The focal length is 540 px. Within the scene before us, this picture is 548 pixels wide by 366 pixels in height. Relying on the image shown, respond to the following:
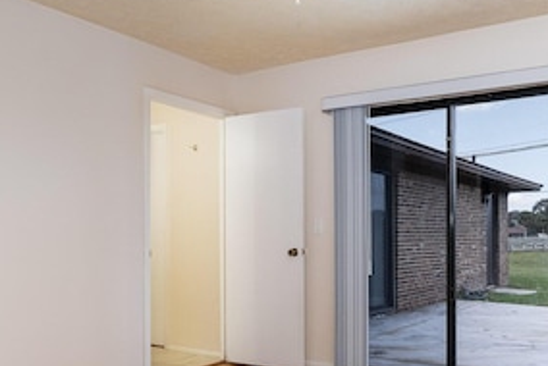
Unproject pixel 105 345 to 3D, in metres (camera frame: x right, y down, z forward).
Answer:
(-1.12, 1.14, 3.96)

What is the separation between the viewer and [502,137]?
3652 mm

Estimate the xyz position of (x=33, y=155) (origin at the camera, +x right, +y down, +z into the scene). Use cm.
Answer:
(-143, -15, 373)

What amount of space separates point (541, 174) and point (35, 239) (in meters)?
3.28

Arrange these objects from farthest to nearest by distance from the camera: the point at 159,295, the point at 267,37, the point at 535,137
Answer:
the point at 159,295
the point at 267,37
the point at 535,137

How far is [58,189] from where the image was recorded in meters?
3.83

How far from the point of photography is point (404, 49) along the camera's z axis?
403cm

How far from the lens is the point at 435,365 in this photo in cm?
400

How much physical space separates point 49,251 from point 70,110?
93 cm

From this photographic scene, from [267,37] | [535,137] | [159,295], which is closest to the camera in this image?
[535,137]

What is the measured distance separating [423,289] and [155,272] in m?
2.69

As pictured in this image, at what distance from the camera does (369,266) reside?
4.13 metres

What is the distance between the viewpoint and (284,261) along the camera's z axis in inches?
175

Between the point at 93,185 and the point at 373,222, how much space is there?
2.06m

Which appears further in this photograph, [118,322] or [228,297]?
[228,297]

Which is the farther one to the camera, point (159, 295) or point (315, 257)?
point (159, 295)

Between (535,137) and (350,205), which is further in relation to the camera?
(350,205)

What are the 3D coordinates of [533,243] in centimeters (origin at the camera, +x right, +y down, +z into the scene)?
(180, 42, 346)

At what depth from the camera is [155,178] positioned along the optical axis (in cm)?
564

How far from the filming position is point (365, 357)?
4.01 metres

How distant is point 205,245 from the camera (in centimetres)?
513

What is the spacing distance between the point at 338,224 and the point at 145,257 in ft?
4.79

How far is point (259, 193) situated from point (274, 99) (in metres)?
0.83
